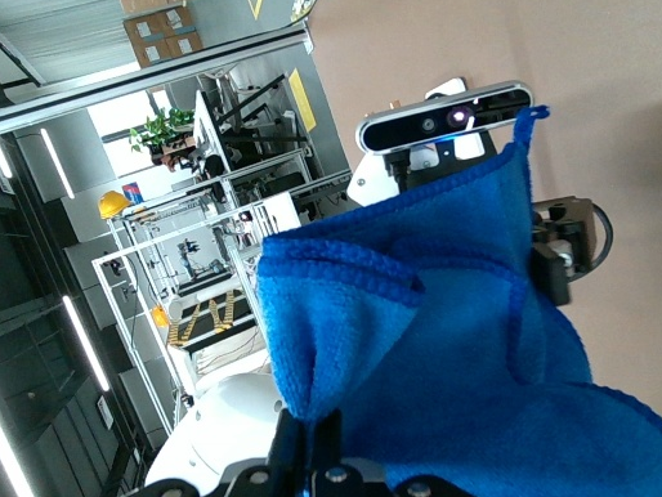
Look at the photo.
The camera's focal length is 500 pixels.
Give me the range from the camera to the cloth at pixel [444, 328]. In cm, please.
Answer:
Maybe 16.6 cm.
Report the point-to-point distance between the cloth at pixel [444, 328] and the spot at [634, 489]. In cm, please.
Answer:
My estimate is 7.4 cm.
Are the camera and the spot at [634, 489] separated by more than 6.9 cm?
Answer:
Yes.
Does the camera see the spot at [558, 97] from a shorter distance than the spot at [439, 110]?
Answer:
No.
